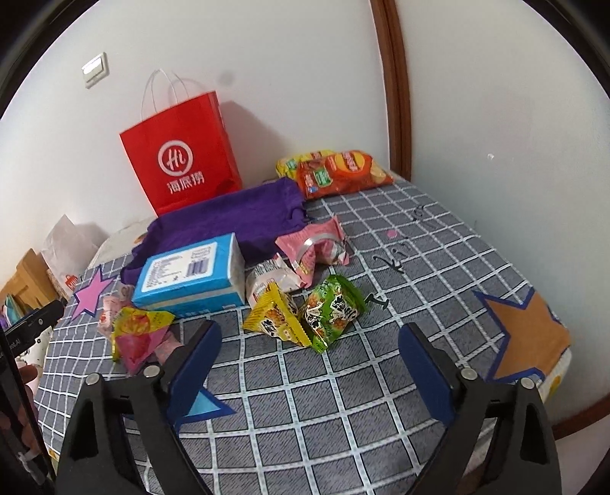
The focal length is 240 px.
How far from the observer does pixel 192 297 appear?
0.863 ft

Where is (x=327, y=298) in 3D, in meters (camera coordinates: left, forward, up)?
(-0.017, 0.222, -0.038)

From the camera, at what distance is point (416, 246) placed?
0.32 meters

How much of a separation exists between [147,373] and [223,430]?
165 millimetres

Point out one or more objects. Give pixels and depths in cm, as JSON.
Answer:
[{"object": "green packet", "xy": [331, 310], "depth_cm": 22.0}, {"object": "yellow packet", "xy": [276, 318], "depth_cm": 21.6}, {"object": "orange chip bag", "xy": [343, 173], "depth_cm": 45.8}, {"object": "pink packet", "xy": [314, 249], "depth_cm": 28.5}]

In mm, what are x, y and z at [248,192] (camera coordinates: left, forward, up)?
(136, 490, 148)

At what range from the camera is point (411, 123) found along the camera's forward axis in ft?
1.82

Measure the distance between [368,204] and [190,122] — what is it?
40.7cm

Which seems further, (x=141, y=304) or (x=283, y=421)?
(x=141, y=304)

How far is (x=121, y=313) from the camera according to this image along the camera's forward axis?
22.5cm

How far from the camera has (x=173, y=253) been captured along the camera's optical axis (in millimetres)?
301

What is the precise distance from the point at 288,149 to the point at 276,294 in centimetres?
51.5

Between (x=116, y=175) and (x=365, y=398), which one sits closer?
(x=365, y=398)

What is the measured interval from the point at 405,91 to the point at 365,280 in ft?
1.89

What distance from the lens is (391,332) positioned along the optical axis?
0.735 feet

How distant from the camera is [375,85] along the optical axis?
0.52m

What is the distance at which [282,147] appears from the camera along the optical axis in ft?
1.94

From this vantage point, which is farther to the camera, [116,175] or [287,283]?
[116,175]
